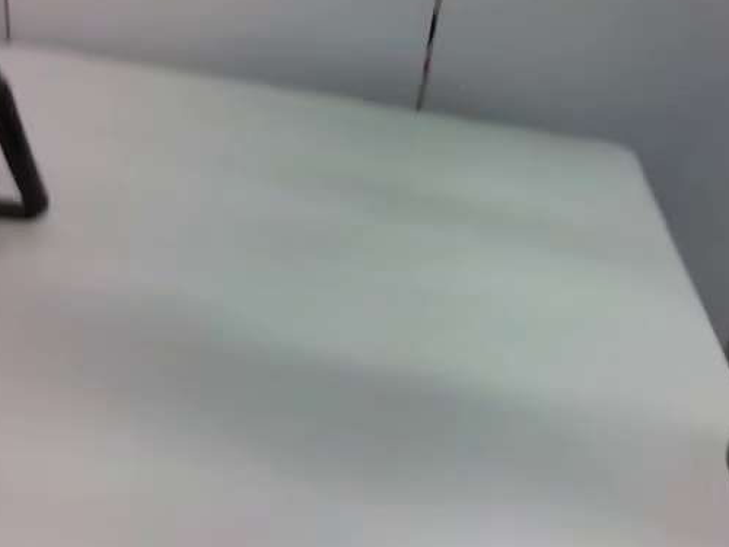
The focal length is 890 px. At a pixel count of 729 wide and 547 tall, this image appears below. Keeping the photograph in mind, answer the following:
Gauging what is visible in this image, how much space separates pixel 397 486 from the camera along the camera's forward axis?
38.4 cm

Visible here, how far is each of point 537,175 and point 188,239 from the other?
0.993 ft

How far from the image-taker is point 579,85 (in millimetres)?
853

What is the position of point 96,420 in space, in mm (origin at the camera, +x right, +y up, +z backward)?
(-119, -66, -393)

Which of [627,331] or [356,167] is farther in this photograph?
[356,167]

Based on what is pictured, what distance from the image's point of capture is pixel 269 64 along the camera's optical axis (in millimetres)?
838

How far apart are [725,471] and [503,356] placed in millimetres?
122

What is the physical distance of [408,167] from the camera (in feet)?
2.27

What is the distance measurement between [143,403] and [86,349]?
51 millimetres

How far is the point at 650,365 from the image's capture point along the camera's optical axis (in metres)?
0.50

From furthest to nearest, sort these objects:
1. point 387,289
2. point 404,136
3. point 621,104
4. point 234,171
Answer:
point 621,104
point 404,136
point 234,171
point 387,289

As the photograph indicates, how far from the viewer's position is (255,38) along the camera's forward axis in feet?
2.71

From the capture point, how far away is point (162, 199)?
1.927 ft

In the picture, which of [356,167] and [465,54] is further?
[465,54]

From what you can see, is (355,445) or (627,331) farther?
(627,331)

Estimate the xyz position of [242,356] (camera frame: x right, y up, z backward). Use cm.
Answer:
(-6.2, -4.2, -44.9)

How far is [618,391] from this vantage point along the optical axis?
18.53 inches

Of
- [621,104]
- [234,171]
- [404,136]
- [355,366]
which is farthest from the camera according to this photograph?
[621,104]

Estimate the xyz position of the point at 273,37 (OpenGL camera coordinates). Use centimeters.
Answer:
(-8.4, 21.7, -82.6)

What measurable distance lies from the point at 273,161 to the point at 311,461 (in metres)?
0.33

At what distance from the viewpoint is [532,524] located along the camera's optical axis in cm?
37.6

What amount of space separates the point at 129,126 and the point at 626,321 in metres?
0.39

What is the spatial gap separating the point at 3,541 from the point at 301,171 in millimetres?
382
